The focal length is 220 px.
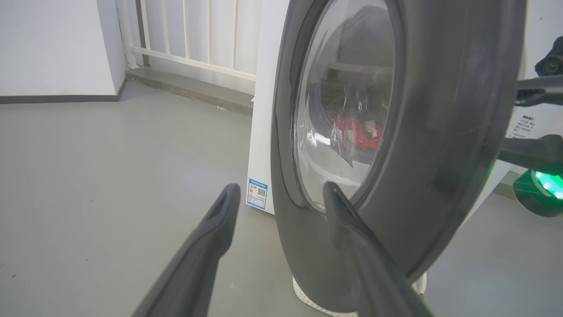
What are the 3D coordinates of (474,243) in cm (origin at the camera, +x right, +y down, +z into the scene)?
(76.2, 28.8, 82.0)

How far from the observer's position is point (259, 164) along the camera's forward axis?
65.8 centimetres

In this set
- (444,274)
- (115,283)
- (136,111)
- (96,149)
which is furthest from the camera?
(136,111)

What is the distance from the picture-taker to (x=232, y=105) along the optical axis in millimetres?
1473

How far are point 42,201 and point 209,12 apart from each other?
133.7cm

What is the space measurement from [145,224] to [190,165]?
34.6 cm

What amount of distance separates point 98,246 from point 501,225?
156.7 centimetres

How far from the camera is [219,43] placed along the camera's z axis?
142.9 centimetres

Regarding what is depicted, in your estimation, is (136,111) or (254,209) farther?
(136,111)

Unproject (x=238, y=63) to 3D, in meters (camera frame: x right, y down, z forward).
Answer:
(-0.297, -0.735, 1.459)

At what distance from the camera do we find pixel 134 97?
61.34 inches

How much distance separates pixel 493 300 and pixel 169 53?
2.172 m

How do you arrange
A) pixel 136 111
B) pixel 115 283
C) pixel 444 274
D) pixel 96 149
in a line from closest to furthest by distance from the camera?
pixel 115 283 < pixel 444 274 < pixel 96 149 < pixel 136 111

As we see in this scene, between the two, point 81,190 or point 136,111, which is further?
point 136,111

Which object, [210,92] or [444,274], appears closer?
[444,274]

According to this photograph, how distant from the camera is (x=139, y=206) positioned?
28.58 inches

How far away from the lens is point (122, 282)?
1.701 feet

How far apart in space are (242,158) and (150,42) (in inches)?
51.44

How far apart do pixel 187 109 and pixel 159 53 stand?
21.04 inches

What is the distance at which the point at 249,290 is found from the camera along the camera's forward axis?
55.4cm

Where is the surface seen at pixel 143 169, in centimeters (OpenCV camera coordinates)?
(-58.2, -0.4, 88.9)

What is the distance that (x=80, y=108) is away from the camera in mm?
1279

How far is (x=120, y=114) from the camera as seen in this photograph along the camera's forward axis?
50.90 inches
